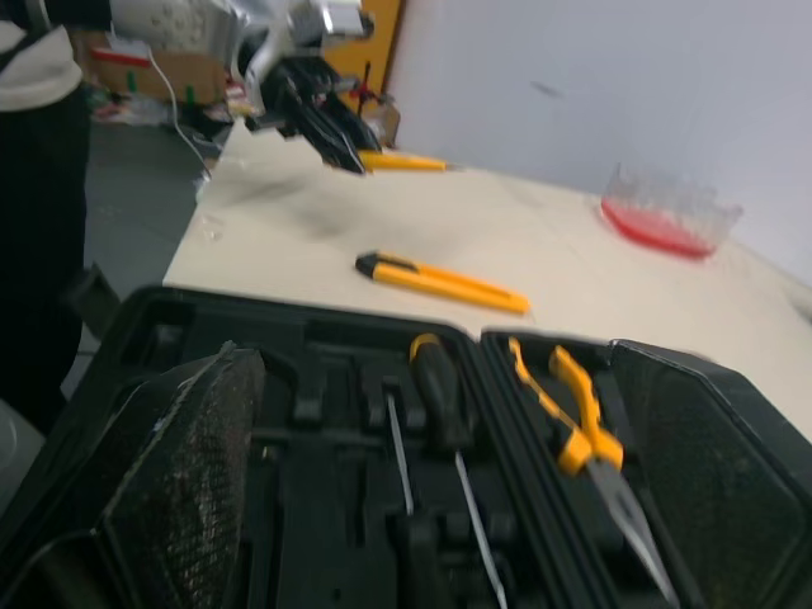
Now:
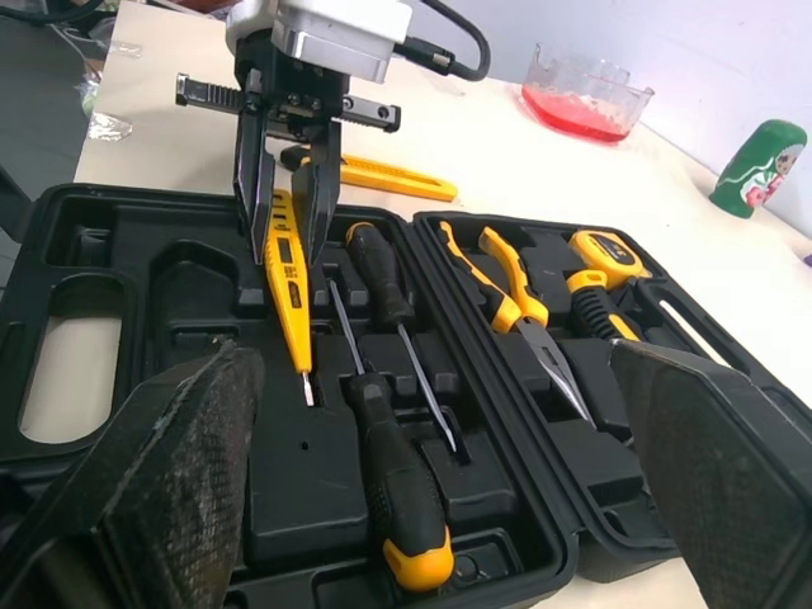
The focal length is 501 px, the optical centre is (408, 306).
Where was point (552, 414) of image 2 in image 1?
[625, 583]
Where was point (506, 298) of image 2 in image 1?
[576, 433]
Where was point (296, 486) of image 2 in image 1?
out of view
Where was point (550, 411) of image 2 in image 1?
[622, 579]
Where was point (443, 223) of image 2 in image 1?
[512, 341]
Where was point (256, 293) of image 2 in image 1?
[313, 405]
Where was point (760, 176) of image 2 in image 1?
out of view
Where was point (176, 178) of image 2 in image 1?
[255, 282]
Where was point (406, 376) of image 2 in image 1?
[458, 513]
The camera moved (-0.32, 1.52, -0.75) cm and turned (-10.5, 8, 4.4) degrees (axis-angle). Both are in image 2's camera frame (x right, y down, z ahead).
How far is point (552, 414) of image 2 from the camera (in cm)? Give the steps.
Same point in image 1: (625, 583)
Lens distortion: small
Without the rotation = (625, 583) rotated by (10.5, -8, -4.4) degrees = (548, 451)
Parallax in y = 451 - 414 = 37 px
Pixels from centre = 451 - 306 = 145 px
Depth = (focal length × move down - pixels from centre × move ahead) / parallax = (501 × 1.52 - 145 × (-0.75)) / 37 = (761.52 - (-108.75)) / 37 = 870.27 / 37 = 23.5 cm
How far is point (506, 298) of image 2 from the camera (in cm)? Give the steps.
Same point in image 1: (576, 433)
Lens distortion: small
Without the rotation = (576, 433) rotated by (10.5, -8, -4.4) degrees = (503, 326)
Parallax in y = 326 - 298 = 28 px
Pixels from centre = 326 - 306 = 20 px
Depth = (focal length × move down - pixels from centre × move ahead) / parallax = (501 × 1.52 - 20 × (-0.75)) / 28 = (761.52 - (-15)) / 28 = 776.52 / 28 = 27.7 cm
